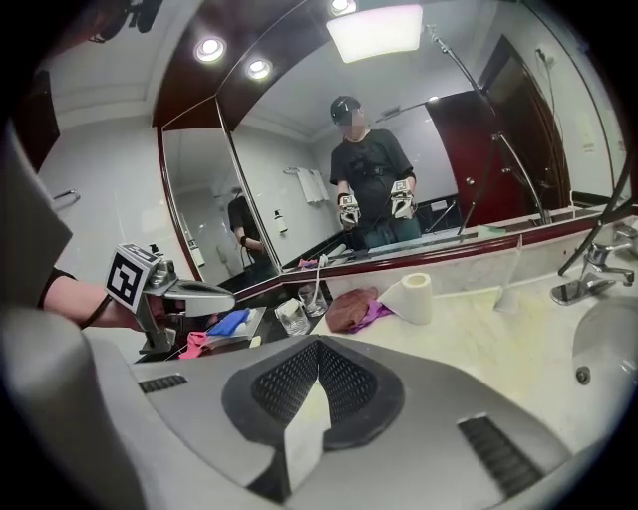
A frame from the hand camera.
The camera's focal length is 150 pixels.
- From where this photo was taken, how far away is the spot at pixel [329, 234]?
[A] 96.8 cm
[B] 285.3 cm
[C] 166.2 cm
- C
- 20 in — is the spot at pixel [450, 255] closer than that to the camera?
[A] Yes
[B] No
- A
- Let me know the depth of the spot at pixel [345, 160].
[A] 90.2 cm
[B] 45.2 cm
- A
